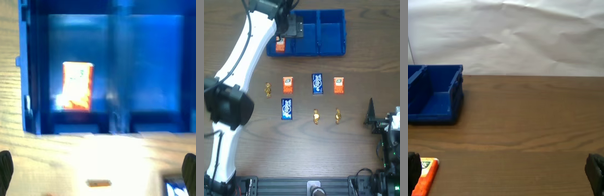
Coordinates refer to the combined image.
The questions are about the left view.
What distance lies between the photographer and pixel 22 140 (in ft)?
0.84

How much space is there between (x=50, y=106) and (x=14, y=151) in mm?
88

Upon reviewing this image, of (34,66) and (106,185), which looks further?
(106,185)

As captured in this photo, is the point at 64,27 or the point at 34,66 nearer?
the point at 34,66

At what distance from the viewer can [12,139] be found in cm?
25.4

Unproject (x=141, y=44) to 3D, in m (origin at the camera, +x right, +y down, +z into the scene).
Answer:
(0.062, -0.075, 0.250)

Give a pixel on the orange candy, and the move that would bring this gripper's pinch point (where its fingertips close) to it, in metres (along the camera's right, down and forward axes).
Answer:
[77, 86], offset (-0.022, -0.050, 0.108)

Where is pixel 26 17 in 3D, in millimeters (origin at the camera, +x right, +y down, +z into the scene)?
(-69, -78, 169)

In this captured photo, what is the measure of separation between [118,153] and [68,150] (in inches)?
2.94

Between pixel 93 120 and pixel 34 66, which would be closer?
pixel 34 66

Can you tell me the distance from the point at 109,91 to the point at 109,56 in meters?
0.05

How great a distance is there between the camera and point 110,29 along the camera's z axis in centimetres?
24.8

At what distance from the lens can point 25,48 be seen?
16.7 centimetres

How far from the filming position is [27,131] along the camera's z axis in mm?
177

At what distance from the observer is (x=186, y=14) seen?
236 mm

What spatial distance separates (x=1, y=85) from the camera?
249 millimetres

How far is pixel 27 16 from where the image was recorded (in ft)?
0.56

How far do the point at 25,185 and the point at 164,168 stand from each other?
8.24 inches
